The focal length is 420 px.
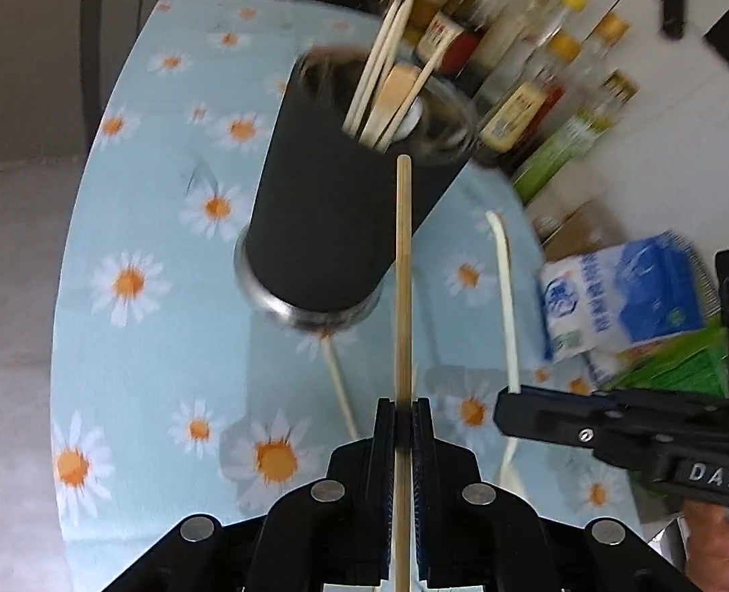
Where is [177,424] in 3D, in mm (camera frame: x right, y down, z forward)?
(-119, 79, 234)

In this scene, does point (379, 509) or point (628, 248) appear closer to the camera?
point (379, 509)

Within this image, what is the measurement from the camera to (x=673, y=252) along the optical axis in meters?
0.327

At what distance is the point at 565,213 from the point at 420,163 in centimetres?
30.4

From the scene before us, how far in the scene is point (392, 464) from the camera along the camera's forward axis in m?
0.091

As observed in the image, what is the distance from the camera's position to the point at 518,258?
16.71 inches

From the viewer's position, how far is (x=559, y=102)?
41.5 cm

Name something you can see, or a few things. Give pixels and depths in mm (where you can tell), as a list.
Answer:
- single wooden chopstick [402, 289]
- daisy-print tablecloth [134, 343]: 249 mm
- blue-and-white packet [613, 289]: 357 mm
- black utensil holder [337, 208]: 207 mm

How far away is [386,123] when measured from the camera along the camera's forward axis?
24.2cm

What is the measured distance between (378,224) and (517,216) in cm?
30.1

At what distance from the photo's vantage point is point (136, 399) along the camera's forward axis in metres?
0.232

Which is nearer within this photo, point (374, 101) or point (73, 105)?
point (374, 101)

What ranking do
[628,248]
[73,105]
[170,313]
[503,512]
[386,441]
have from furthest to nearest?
[73,105] > [628,248] > [170,313] > [386,441] > [503,512]

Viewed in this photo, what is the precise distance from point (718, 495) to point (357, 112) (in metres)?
0.260

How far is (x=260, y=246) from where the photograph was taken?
0.880 ft

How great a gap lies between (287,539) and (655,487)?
12.3 centimetres

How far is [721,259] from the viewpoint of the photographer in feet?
0.521

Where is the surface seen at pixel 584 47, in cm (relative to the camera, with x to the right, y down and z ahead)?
(24.6, -29.3, 37.1)
